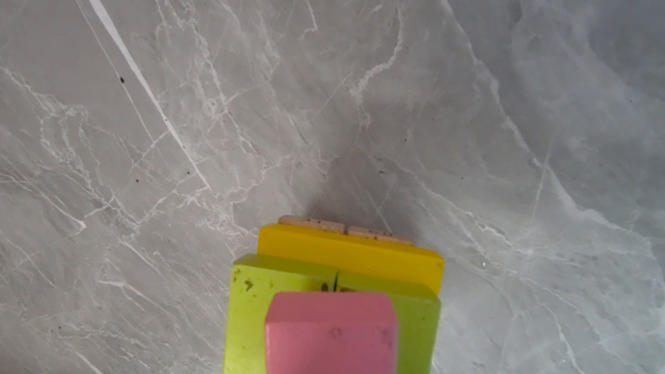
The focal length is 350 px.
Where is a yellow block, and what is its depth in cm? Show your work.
Pixel: (385, 260)
Edges: (260, 233), (442, 275)
Apparent span = √((442 − 260)² + (275 − 233)²) = 187 px
Physical span ≈ 6.0 cm
Distance from the camera = focal length × physical span ÷ apparent span = 350 × 6.0 ÷ 187 = 11.2 cm
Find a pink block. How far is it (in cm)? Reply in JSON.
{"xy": [330, 331], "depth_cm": 7.4}
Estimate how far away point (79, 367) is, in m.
0.19
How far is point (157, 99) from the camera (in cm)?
17.0
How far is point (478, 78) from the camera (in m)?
0.16
